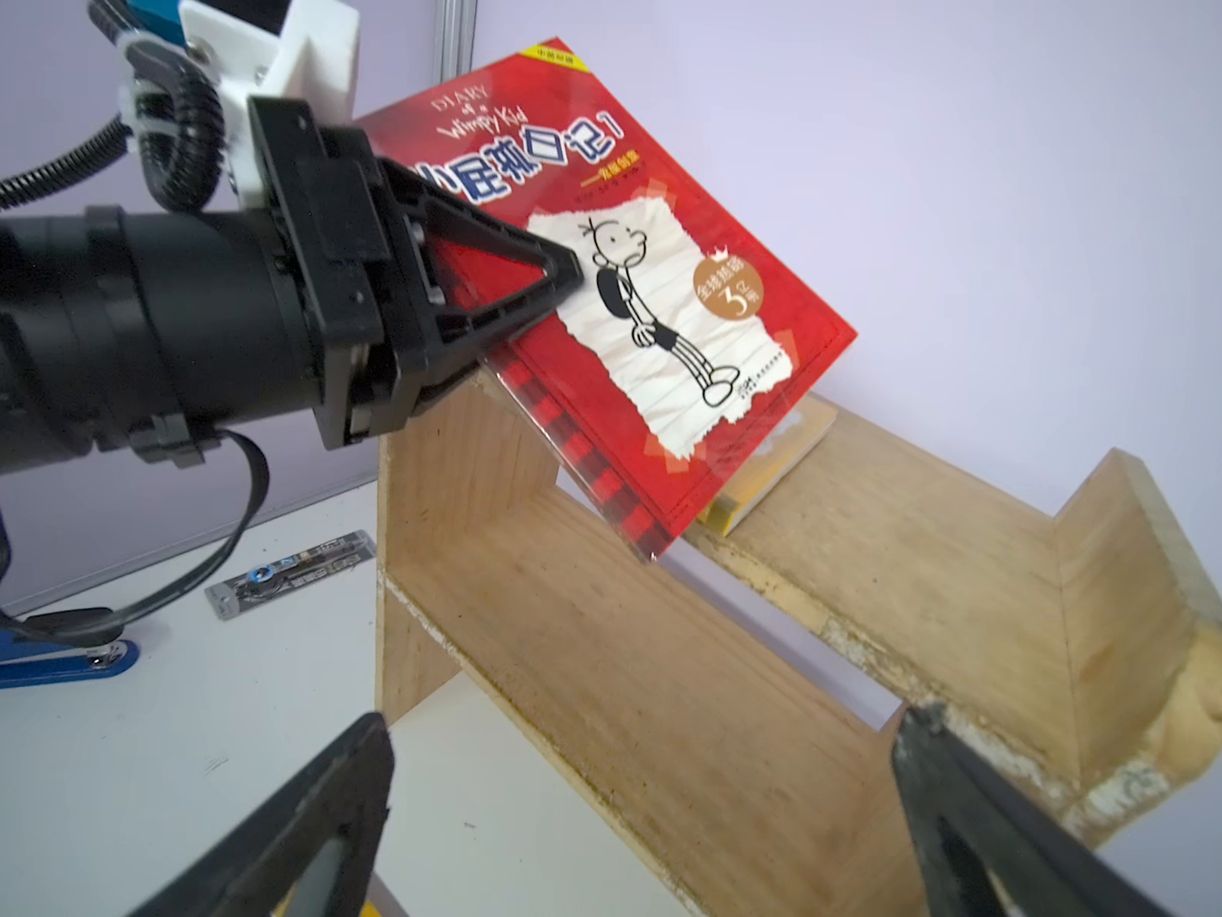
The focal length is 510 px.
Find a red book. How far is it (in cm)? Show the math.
Pixel: (688, 345)
Opposite edges: (405, 100), (754, 449)
Span in the image = sqrt((754 - 405)**2 + (449 - 100)**2) = 494 px
True span ~ 21.1 cm
Distance = focal length * true span / span in the image = 510 * 21.1 / 494 = 21.8 cm
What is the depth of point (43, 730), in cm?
44.9
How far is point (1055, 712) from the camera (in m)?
0.187
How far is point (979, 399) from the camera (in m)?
0.467
